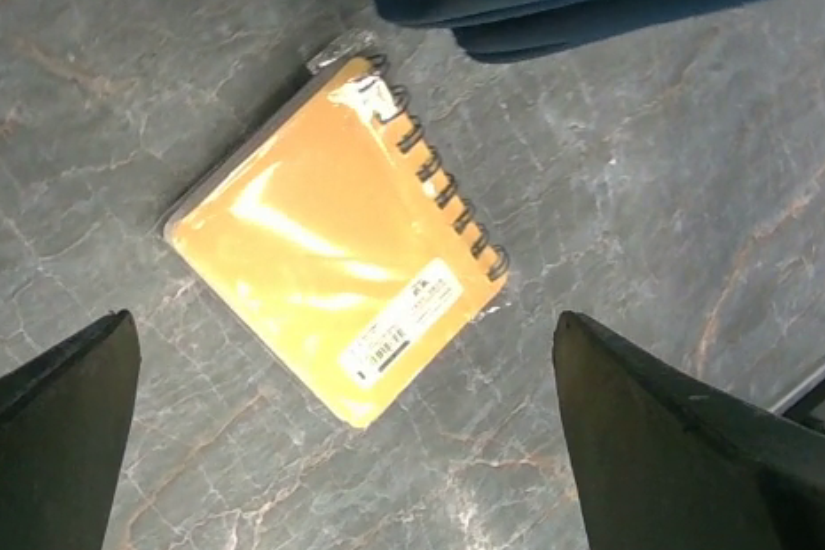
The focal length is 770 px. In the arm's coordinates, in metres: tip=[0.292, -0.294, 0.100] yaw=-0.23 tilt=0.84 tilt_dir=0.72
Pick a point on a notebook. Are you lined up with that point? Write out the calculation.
Notebook: pixel (325, 227)
Where the gripper would land if lowered straight down: (189, 247)
Error right in the picture ≈ 0.043 m
Error up in the picture ≈ 0.001 m
Picture right, in the arm's axes = (cos(yaw), sin(yaw)) = (cos(-0.23), sin(-0.23)) = (0.974, -0.228)
Picture up, in the arm's axes = (-sin(yaw), cos(yaw)) = (0.228, 0.974)
Move = error right × picture right + error up × picture up = 0.043 × (0.974, -0.228) + 0.001 × (0.228, 0.974) = (0.042, -0.009) m
Target = tip + move = (0.292, -0.294) + (0.042, -0.009) = (0.334, -0.303) m
Distance to move = √(0.042² + (-0.009)²) = 0.043 m
Lined up (within 0.02 m)? 0.043 ≥ 0.02, so no
